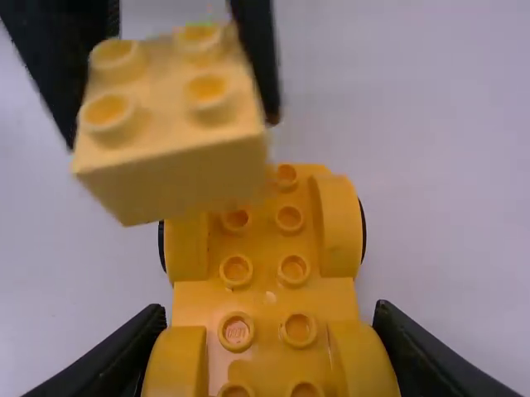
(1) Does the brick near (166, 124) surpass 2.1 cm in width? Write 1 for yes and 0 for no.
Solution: 1
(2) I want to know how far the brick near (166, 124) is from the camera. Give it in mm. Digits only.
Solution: 54
